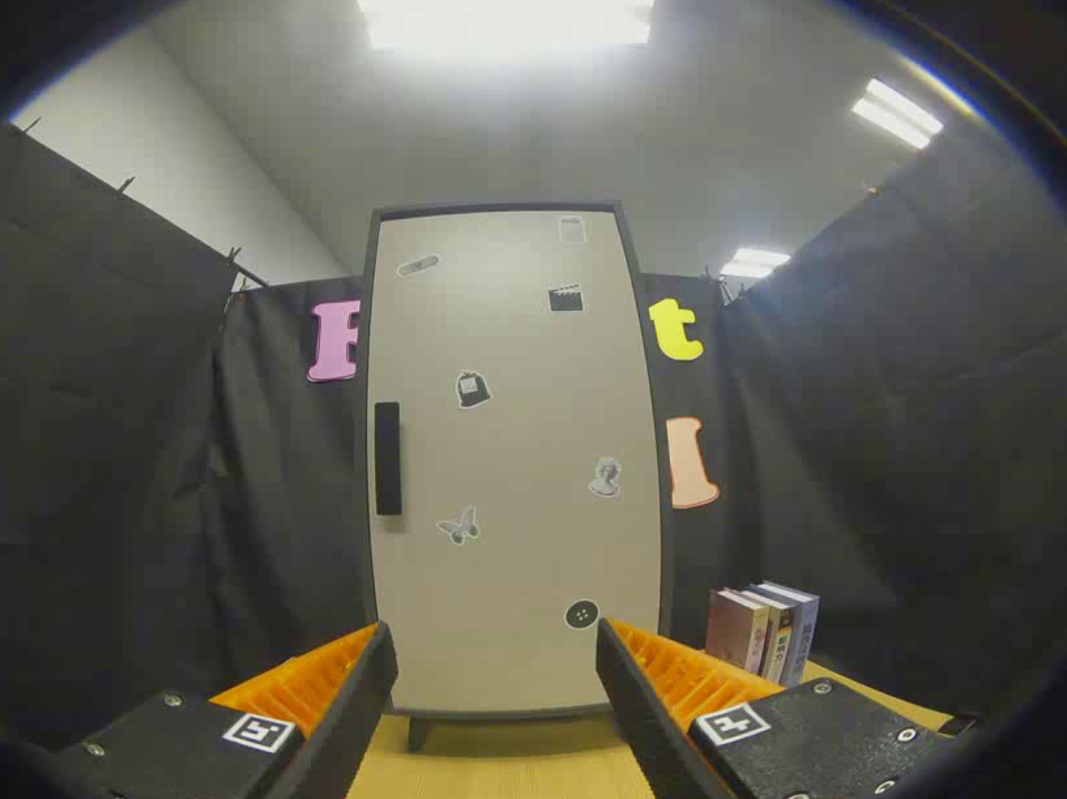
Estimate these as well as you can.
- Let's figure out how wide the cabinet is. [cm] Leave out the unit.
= 33.5
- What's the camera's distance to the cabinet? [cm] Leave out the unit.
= 48.0
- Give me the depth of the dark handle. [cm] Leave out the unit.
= 47.4
